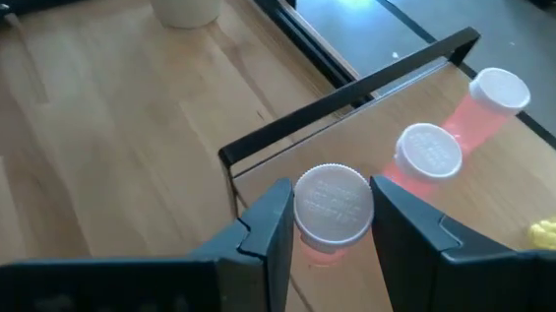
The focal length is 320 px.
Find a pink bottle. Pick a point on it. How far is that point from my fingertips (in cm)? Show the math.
Where the fingertips would meet: pixel (334, 189), depth: about 10.9 cm
Pink bottle: pixel (497, 98), depth: about 15.5 cm
Ahead = object depth - fingertip depth = 15.5 - 10.9 = 4.6 cm
Right of the fingertips: about 8.4 cm
Down from the fingertips: about -3.6 cm
Straight-line distance = sqrt(ahead^2 + right^2 + down^2) = sqrt(4.6^2 + 8.4^2 + (-3.6)^2) = 10.2 cm
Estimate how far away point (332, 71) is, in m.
0.431
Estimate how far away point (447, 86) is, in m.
0.252
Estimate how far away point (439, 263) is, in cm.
6.0
